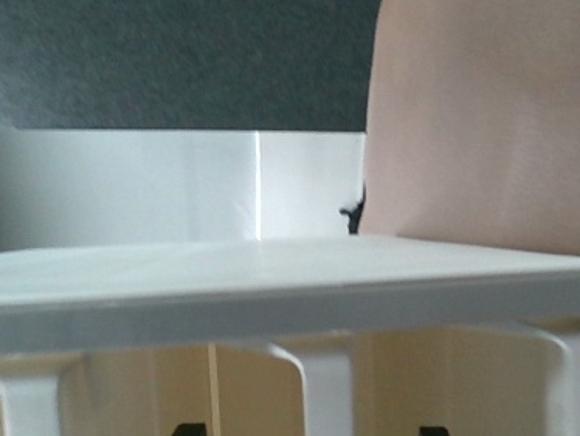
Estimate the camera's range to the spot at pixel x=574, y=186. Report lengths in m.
0.201 m.
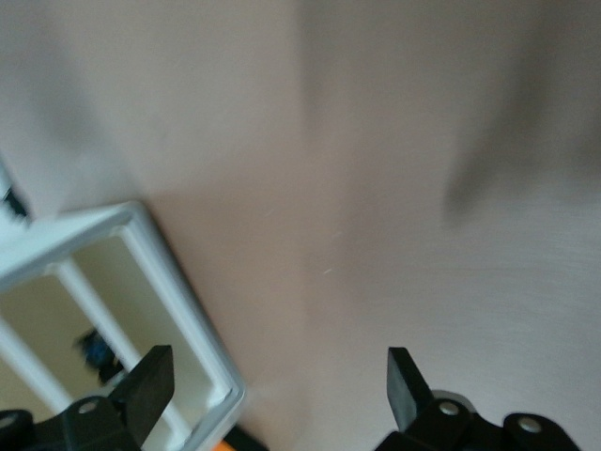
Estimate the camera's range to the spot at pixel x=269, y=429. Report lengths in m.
0.502 m.
